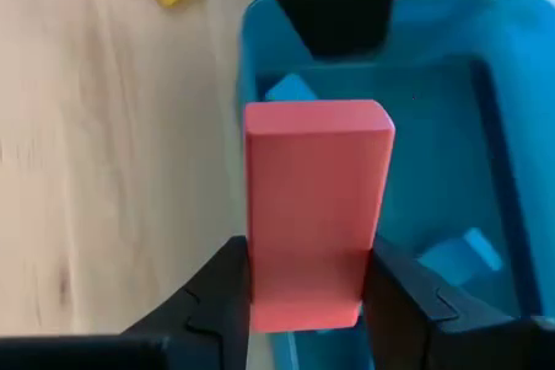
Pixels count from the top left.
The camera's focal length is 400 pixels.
- The red block: how wide? Round it. Reply in plain English.
- That'd be about 0.03 m.
- how far away is the red block from the camera in this shot
Round it. Reply in plain English.
- Roughly 0.08 m from the viewpoint.
